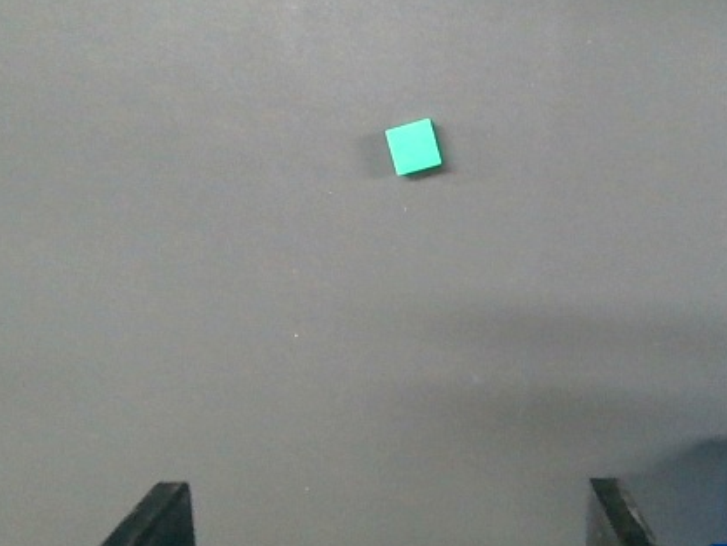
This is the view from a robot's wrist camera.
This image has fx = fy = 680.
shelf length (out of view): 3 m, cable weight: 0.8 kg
Q1. Depth ordering question: point (11, 361) in front of the green cube at (414, 147) relative to the camera?
A1. No.

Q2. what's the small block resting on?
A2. it's sitting on a flat grey surface.

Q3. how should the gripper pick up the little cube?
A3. turn the gripper to line up with two opposite sides of the cube, then close gently and lift straight up.

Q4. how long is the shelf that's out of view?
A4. the shelf is 3 m long.

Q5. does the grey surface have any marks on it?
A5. yes, it's mostly plain with a few tiny pale specks scattered around.

Q6. what is distance of point (250, 166) to the camera
A6. 565 millimetres.

Q7. For this image, determine the depth of point (105, 511).
A7. 642 millimetres.

